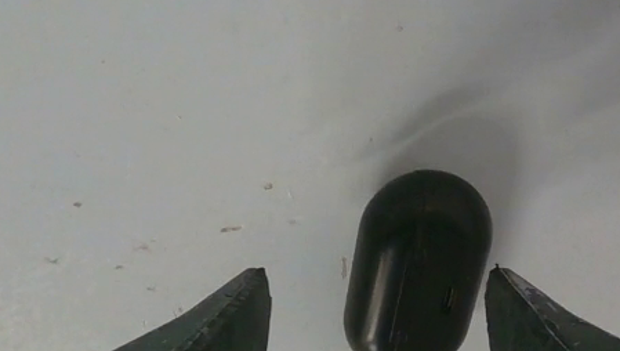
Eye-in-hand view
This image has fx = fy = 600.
<question>Which is nearest the camera out of point (276, 336) and point (216, 62)?</question>
<answer>point (216, 62)</answer>
<question>Taking depth into account, what's the distance between point (49, 231) and point (416, 10)? Give it in centimetres. Number only.</question>
<answer>11.9</answer>
<question>Tell me the distance from the viewpoint to point (140, 55). Give it in centimetres. Number only.</question>
<answer>15.9</answer>
<question>What's the distance from my viewpoint to point (412, 20)? Give it in centimetres. Number only.</question>
<answer>16.1</answer>
<question>how far between point (467, 312) and point (140, 55)
Give it in centimetres. Number only.</question>
<answer>11.6</answer>
<question>What's the spatial distance between point (412, 20) and point (216, 62)? Give it in centimetres. Number only.</question>
<answer>5.3</answer>
<question>Estimate depth: point (49, 231). Give it in centimetres. Number only.</question>
<answer>17.5</answer>
<question>Would point (416, 10) be more than 30 centimetres from the camera in this shot?</question>
<answer>No.</answer>
